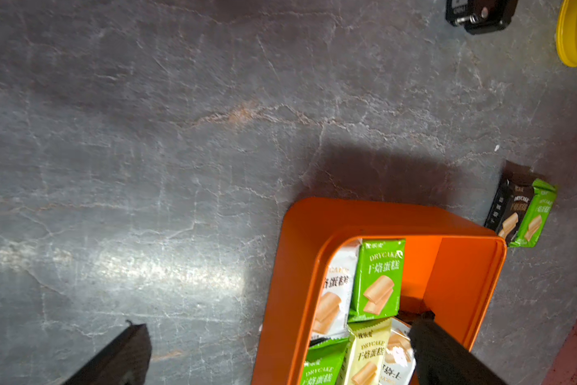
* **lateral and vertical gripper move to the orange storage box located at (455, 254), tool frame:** Right 17.2 cm, down 9.7 cm.
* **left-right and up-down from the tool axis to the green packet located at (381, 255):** Right 7.9 cm, down 6.1 cm.
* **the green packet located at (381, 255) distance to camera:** 21.8 cm.
